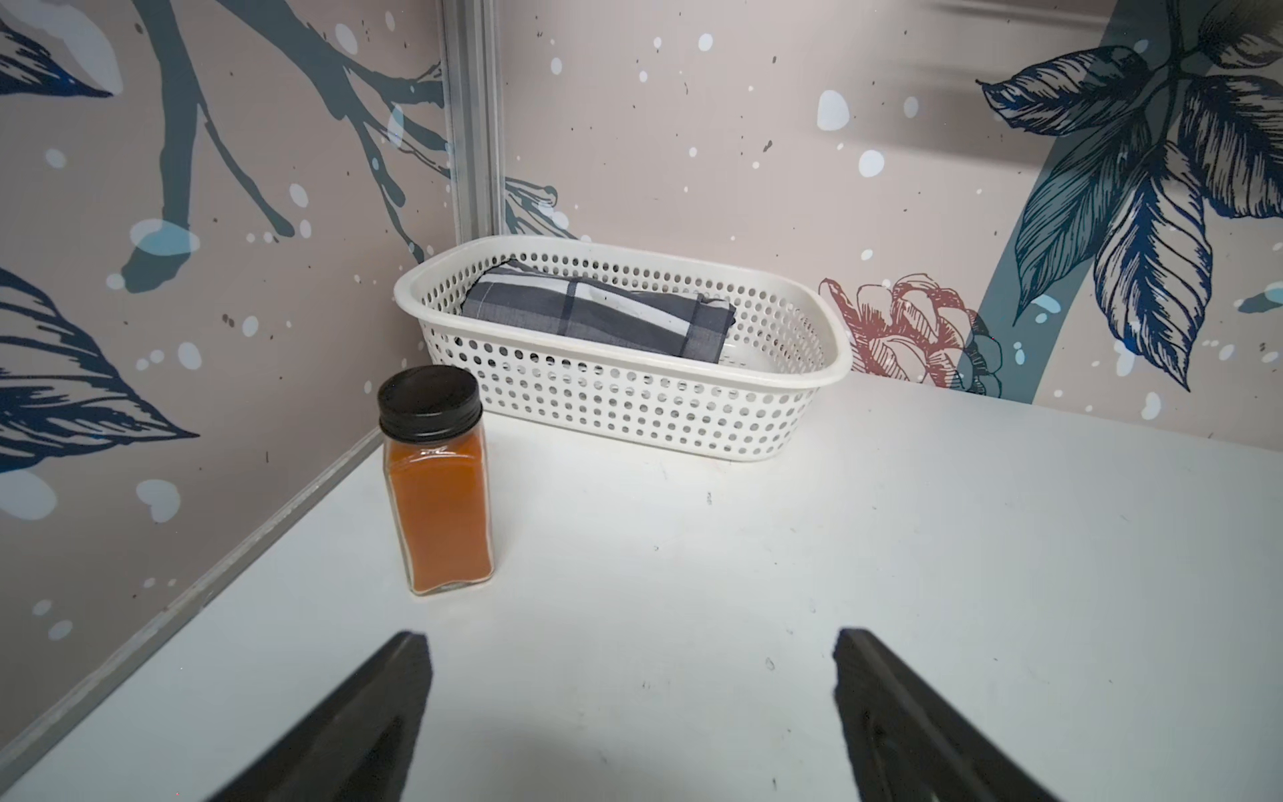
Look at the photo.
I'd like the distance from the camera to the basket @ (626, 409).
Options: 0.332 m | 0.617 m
0.332 m
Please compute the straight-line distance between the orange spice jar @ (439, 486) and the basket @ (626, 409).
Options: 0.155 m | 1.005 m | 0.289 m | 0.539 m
0.155 m
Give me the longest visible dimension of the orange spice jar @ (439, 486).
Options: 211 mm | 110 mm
110 mm
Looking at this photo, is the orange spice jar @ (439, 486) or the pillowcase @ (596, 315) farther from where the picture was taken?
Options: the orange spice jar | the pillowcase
the pillowcase
